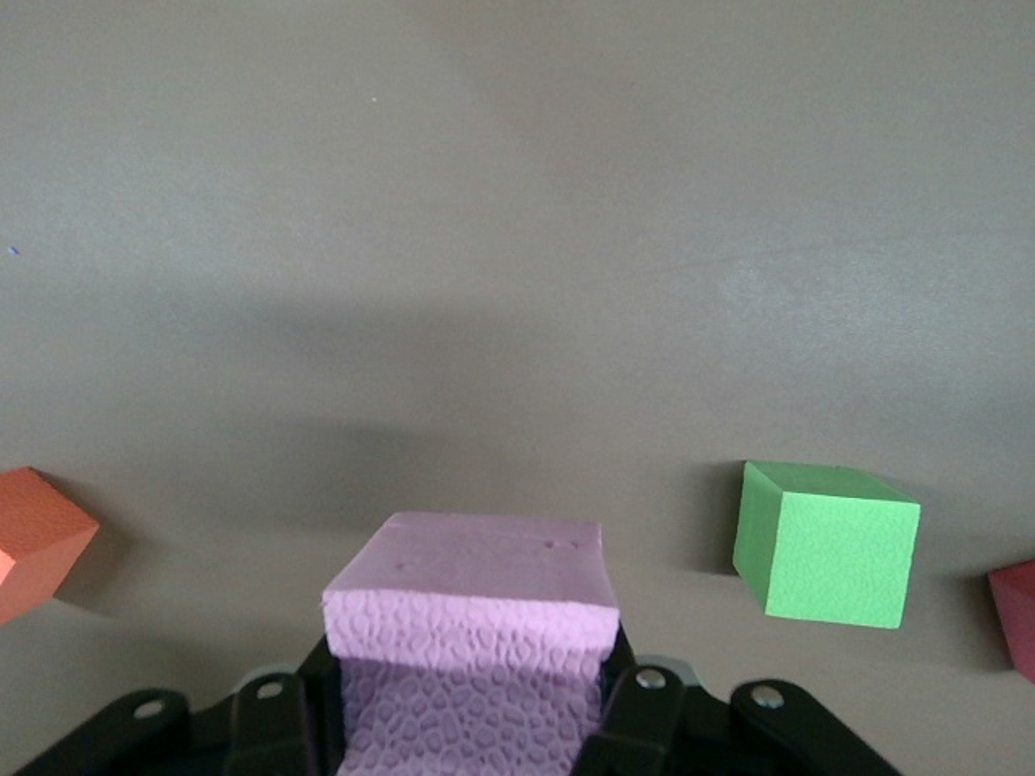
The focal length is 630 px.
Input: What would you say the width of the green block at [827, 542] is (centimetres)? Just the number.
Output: 8.1
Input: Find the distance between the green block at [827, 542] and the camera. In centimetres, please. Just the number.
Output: 28.3
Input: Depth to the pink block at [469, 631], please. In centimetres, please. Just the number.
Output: 12.3
